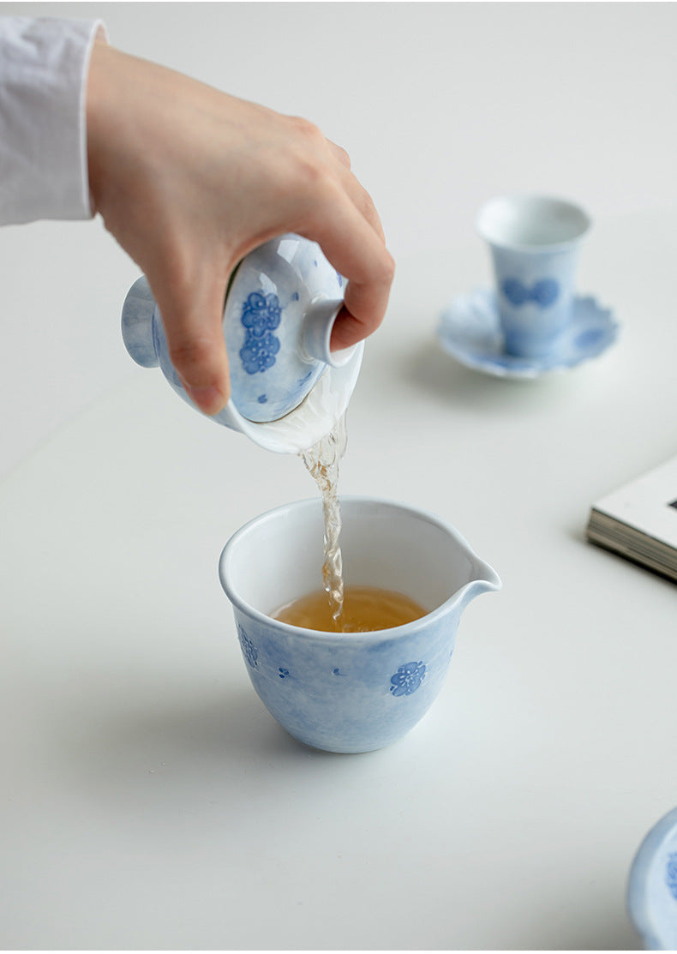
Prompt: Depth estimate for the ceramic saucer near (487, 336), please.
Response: 90.1 cm

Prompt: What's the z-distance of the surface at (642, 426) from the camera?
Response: 79.6 cm

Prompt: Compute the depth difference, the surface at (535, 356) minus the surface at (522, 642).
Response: 22.6 cm

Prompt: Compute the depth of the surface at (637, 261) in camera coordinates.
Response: 95.9 cm

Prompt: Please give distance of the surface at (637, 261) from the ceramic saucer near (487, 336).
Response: 11.9 cm

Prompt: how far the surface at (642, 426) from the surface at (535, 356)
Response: 10.3 cm

